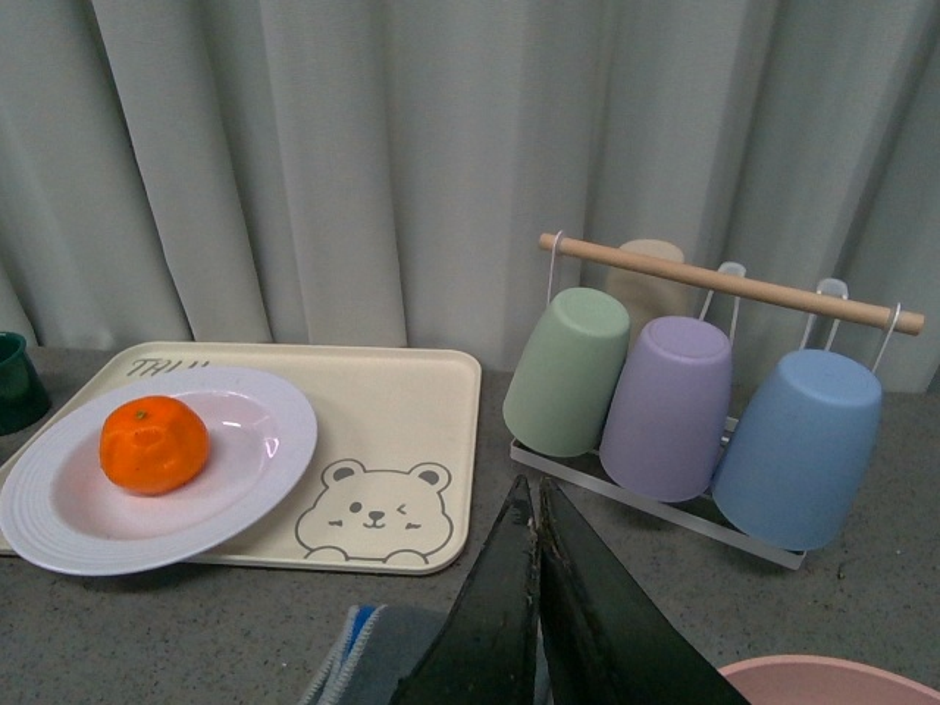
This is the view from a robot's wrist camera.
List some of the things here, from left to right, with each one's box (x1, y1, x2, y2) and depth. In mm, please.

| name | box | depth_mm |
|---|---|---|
| white plate | [0, 367, 317, 576] | 410 |
| green cup | [0, 332, 50, 435] | 536 |
| beige bear tray | [37, 342, 482, 574] | 469 |
| orange fruit | [98, 395, 210, 495] | 432 |
| gray cloth | [300, 605, 551, 705] | 333 |
| green cup | [504, 288, 630, 457] | 398 |
| cup drying rack | [510, 232, 924, 570] | 372 |
| purple cup | [599, 316, 731, 502] | 358 |
| beige cup | [604, 239, 690, 348] | 454 |
| blue cup | [712, 350, 883, 551] | 330 |

